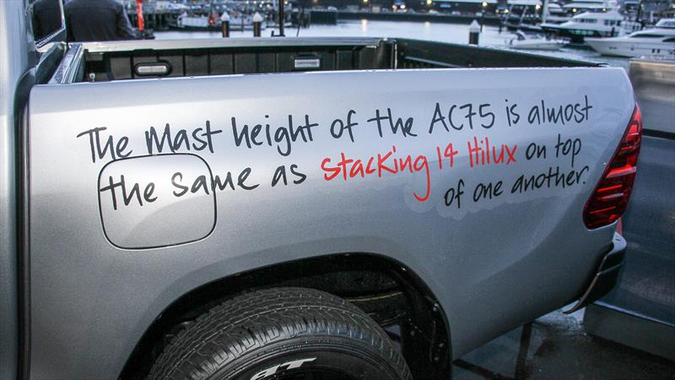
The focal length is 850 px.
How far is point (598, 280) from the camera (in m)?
2.419
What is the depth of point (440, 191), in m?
2.334
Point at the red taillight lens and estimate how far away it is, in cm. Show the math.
Position in the image: (616, 179)
Endpoints: (594, 228), (639, 108)
Size in the image = √((639 − 594)² + (228 − 108)²) = 128 px
True size ≈ 36.1 cm
Distance from the camera = focal length × true size / size in the image = 850 × 36.1 / 128 = 239.7 cm
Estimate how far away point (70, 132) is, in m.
2.269
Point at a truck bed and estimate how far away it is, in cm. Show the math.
Position in the image: (284, 58)
Endpoints: (65, 62), (588, 62)
Size in the image = 588 − 65 = 523 px
True size ≈ 164.5 cm
Distance from the camera = focal length × true size / size in the image = 850 × 164.5 / 523 = 267.4 cm
